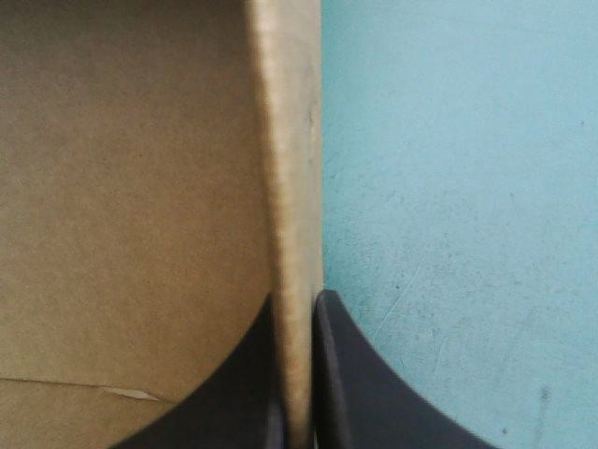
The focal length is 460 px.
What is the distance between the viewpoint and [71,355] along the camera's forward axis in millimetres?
204

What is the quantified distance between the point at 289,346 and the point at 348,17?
406 mm

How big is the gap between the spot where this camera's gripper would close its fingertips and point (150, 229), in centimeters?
9.2

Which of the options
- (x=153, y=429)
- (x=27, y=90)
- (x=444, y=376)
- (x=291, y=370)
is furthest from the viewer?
(x=444, y=376)

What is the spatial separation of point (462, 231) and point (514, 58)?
0.17 metres

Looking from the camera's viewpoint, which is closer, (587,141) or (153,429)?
(153,429)

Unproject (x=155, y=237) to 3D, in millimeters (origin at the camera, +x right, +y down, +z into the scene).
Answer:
(-58, 14, 188)

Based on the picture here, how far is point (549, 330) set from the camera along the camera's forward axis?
13.13 inches

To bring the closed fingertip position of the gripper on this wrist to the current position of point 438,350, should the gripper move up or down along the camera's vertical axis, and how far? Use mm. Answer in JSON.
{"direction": "down", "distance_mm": 75}

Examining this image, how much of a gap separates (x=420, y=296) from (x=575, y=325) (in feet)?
0.35

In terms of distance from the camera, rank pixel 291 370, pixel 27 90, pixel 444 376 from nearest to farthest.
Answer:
pixel 291 370 < pixel 27 90 < pixel 444 376

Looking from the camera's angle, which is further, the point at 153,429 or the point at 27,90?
the point at 27,90

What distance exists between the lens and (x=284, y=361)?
85 millimetres

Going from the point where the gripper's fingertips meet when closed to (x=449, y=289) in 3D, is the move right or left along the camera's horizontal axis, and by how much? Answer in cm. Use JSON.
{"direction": "right", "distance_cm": 11.4}

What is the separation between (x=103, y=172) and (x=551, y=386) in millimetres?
319

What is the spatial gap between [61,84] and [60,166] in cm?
3.2

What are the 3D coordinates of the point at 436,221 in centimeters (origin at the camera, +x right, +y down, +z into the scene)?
(11.1, 1.5, 36.9)

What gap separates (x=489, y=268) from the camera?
35.3 cm

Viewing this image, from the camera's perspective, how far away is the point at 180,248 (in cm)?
18.8

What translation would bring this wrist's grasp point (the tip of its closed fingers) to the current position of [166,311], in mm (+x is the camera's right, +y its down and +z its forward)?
(-56, 14, 72)

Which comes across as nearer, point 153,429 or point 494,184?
point 153,429

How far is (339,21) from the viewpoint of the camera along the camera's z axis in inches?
17.17

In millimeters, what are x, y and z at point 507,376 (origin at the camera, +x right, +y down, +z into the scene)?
(147, 122, 327)

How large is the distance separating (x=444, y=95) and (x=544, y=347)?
0.704 ft

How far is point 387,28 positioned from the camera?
1.420 feet

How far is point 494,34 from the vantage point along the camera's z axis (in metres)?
0.42

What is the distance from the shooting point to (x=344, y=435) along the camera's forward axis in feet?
0.21
